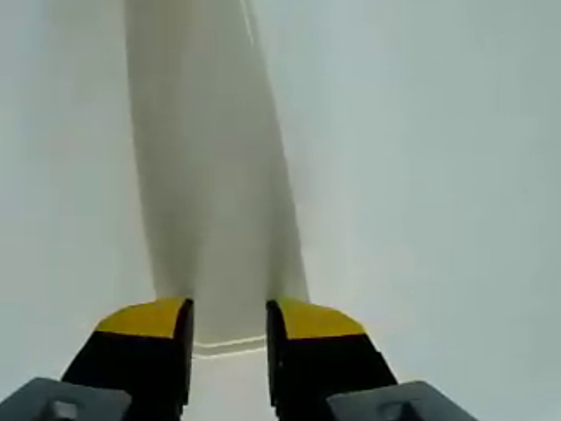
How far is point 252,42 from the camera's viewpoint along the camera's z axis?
15.9cm

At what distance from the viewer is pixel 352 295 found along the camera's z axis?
16.4cm

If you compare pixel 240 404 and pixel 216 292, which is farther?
pixel 240 404

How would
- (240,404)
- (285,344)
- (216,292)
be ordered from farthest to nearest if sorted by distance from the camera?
(240,404)
(216,292)
(285,344)

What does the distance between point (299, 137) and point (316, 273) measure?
6.2 centimetres

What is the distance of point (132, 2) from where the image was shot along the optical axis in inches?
6.13

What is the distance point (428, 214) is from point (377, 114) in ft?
0.180

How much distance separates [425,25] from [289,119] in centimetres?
9.6

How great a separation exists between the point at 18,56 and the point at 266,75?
0.142 metres

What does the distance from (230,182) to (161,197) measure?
3.2 centimetres

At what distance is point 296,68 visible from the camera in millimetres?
163

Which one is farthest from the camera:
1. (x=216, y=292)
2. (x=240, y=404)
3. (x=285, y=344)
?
(x=240, y=404)

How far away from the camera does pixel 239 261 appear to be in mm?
138

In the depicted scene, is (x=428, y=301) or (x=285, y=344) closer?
(x=285, y=344)

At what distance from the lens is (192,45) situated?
0.496ft

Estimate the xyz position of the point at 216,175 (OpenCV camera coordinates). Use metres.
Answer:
(-0.025, -0.014, 0.140)

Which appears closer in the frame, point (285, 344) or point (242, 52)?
point (285, 344)

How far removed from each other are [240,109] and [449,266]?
0.127 metres

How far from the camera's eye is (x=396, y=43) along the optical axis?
167mm

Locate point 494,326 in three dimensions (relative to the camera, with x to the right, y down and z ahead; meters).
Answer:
(0.119, 0.070, 0.171)

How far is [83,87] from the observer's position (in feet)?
0.506

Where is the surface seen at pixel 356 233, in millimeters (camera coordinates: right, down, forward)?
(35, 11, 165)

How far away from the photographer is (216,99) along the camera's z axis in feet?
0.474
